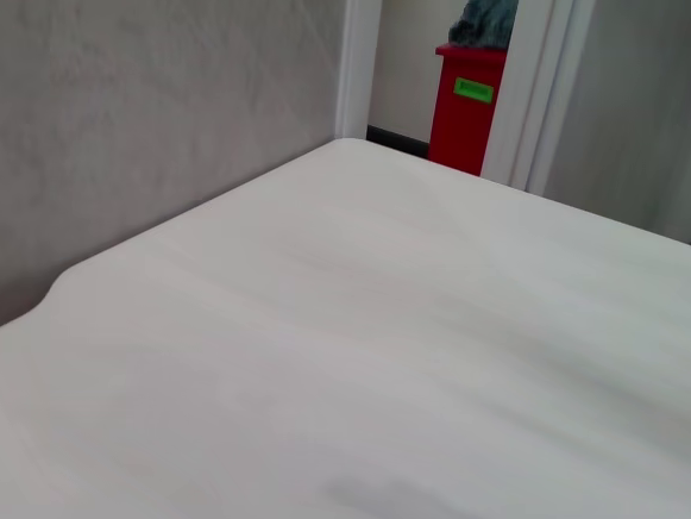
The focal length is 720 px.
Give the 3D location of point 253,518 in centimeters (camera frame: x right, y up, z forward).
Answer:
(-4.6, -13.1, 36.8)

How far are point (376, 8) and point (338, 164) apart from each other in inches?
6.98

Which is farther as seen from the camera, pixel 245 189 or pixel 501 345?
pixel 245 189

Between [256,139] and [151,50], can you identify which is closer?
[151,50]

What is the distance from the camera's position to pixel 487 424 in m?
0.44

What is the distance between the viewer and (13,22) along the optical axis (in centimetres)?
44.7

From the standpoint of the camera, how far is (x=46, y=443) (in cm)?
39.5

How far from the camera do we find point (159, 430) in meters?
0.41

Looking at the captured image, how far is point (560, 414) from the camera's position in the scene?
0.46 m

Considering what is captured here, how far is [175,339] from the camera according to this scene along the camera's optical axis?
18.92 inches

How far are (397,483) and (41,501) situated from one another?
0.18 m

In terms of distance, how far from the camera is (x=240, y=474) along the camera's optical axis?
1.282ft

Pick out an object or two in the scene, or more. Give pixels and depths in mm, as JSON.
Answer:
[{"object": "red bin", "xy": [473, 104], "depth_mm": 1763}]

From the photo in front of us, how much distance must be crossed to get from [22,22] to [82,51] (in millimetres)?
49

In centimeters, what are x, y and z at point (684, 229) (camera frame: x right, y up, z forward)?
(99.9, 9.0, 215.5)

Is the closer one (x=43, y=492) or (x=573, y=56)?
(x=43, y=492)

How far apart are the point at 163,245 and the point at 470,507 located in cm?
32.1

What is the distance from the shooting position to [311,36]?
719mm
